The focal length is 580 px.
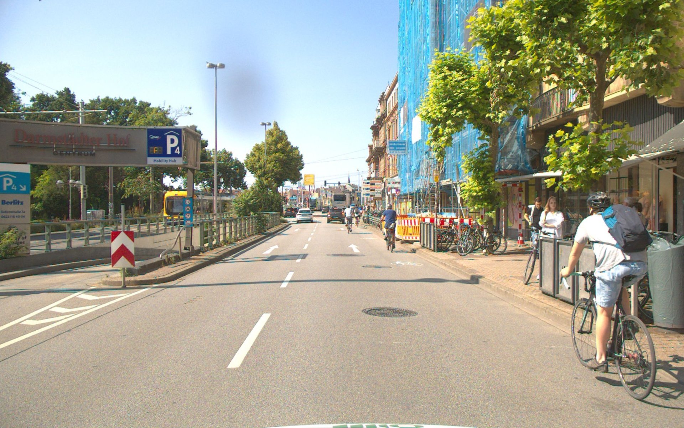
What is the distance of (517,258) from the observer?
53.8 ft

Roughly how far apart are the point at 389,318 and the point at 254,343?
2270mm

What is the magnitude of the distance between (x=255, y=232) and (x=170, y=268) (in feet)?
64.3

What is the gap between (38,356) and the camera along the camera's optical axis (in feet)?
21.2

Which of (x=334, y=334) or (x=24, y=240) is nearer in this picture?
(x=334, y=334)

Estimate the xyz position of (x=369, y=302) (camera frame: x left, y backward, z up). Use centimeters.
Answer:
(-36, -953, -145)

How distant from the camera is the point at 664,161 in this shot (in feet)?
47.3

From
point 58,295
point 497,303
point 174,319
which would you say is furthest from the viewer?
point 58,295

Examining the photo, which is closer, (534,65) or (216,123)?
(534,65)

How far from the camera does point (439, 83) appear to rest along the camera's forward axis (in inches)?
709

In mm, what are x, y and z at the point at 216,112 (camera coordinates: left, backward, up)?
(10607, -46574, 7589)

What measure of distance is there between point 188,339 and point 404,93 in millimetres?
41624

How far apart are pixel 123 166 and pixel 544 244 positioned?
1300 cm

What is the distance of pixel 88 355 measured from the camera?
21.0 ft

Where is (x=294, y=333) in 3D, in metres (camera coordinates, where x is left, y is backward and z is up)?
(0.66, -7.20, -1.47)

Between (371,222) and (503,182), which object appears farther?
(371,222)

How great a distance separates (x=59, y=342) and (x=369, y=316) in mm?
4091

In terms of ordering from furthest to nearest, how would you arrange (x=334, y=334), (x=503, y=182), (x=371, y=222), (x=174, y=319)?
(x=371, y=222), (x=503, y=182), (x=174, y=319), (x=334, y=334)

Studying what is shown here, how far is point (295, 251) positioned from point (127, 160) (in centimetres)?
672

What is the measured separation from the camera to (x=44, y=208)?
54526mm

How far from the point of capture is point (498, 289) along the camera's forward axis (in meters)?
11.6

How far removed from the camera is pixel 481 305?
9.59 metres

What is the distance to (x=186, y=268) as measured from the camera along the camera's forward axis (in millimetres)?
15194
